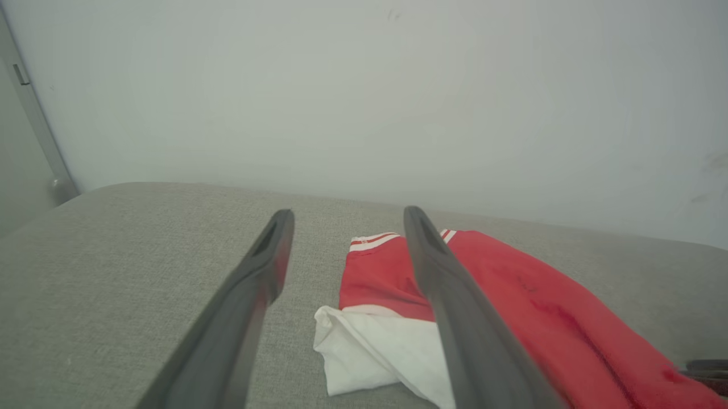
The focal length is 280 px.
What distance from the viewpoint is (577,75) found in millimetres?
469

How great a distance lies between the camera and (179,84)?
0.49 metres

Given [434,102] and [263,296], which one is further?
[434,102]

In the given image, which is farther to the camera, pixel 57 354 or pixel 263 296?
pixel 57 354

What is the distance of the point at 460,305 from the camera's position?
68 millimetres

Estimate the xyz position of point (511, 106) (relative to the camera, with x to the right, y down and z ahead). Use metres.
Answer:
(0.267, -0.161, 0.495)

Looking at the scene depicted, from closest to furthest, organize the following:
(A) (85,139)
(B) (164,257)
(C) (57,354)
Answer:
(C) (57,354) < (B) (164,257) < (A) (85,139)

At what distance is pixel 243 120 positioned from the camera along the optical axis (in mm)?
517

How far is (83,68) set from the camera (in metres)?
0.47

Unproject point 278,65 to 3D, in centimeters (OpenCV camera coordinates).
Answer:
(-14.1, -22.2, 46.9)

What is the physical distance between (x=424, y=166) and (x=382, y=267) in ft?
1.13

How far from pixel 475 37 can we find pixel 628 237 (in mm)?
402

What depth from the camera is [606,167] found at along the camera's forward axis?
55.2 centimetres

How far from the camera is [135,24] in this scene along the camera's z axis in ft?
1.44

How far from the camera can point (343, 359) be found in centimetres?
19.8

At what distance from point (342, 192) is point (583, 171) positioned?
49.7 centimetres

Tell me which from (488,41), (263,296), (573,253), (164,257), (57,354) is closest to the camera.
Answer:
(263,296)

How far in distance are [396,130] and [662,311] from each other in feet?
1.41

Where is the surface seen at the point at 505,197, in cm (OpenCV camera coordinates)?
(30.4, 0.4, 58.7)

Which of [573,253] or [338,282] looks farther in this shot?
[573,253]

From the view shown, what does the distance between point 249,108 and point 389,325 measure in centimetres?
46.2

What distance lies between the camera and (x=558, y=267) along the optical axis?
0.32 meters

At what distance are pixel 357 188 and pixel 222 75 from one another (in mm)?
321
